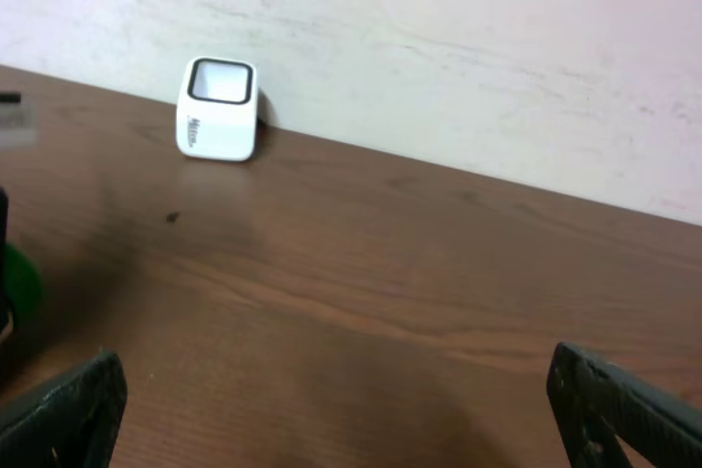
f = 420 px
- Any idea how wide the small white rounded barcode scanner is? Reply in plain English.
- I'd estimate 0.086 m.
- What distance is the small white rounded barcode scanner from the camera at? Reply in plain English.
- Somewhere near 0.493 m.
